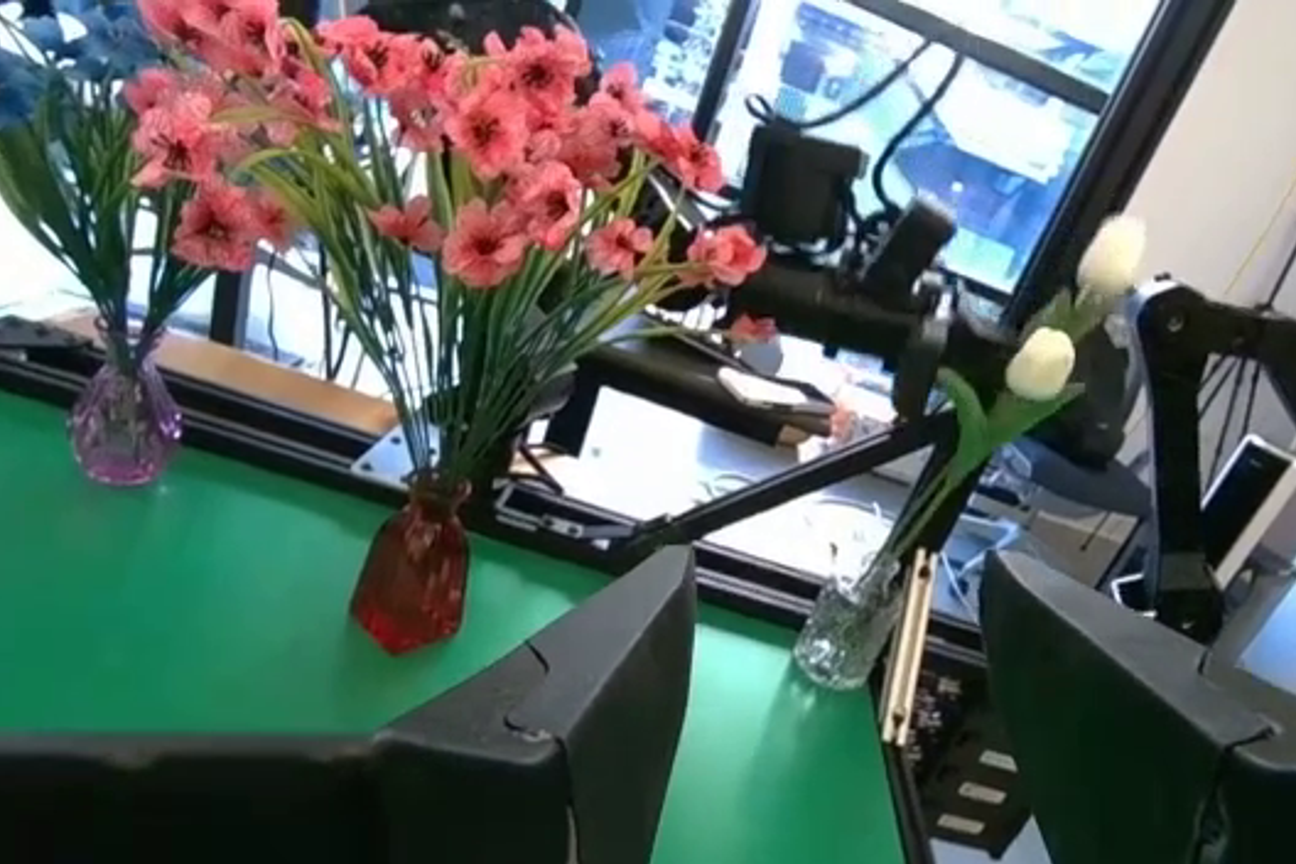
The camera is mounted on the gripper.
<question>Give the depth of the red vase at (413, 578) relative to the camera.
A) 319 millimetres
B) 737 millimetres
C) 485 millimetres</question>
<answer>C</answer>
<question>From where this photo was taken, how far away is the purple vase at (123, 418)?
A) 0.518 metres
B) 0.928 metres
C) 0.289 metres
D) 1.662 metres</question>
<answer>A</answer>
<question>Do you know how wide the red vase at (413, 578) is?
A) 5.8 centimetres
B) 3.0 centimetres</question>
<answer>A</answer>
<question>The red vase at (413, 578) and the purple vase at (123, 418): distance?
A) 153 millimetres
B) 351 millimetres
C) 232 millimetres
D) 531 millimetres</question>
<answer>C</answer>
